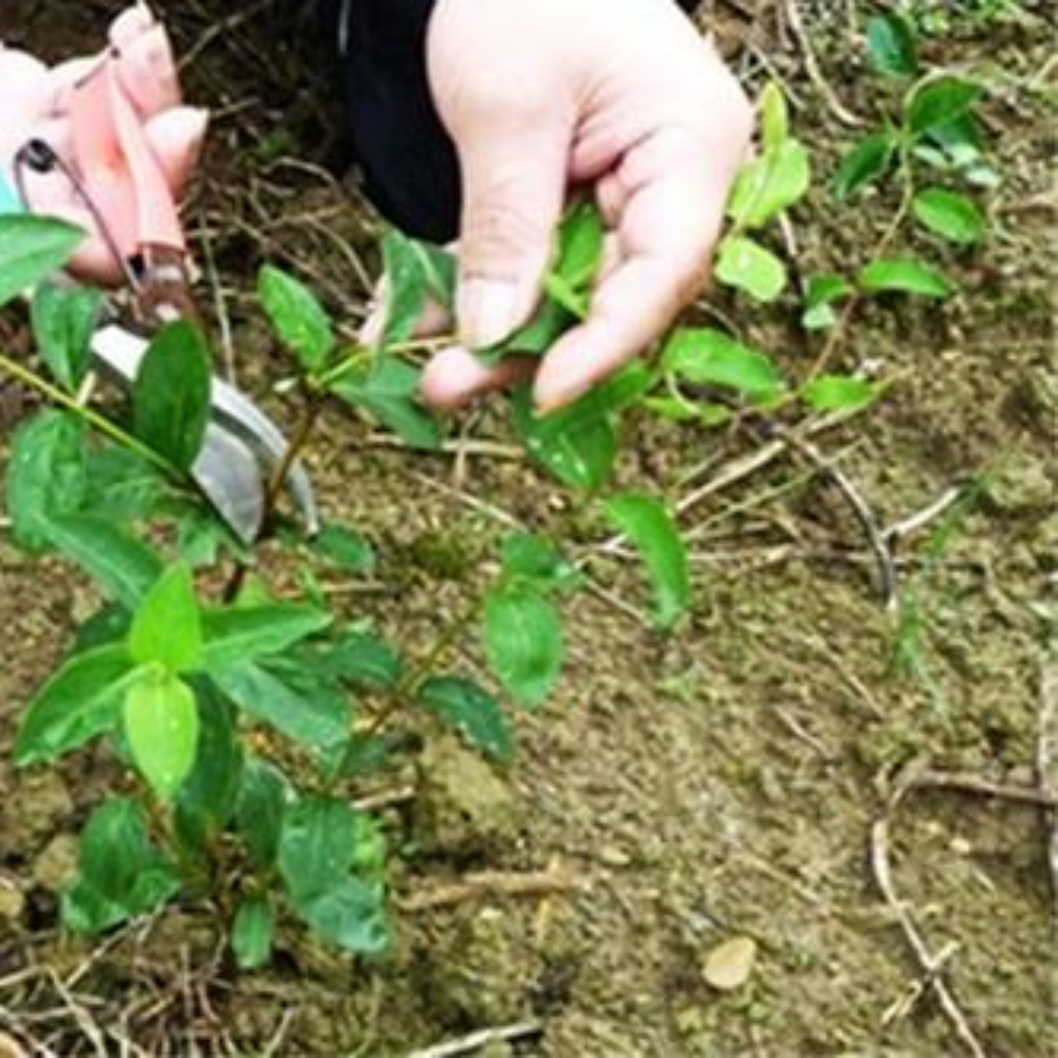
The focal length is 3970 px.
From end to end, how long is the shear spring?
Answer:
about 2.0 inches
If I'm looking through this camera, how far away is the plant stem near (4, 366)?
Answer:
about 36.1 inches
